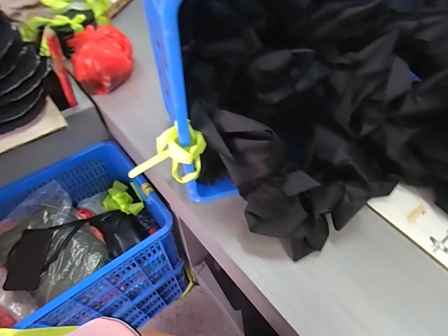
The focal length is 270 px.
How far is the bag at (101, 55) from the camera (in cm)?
84.5
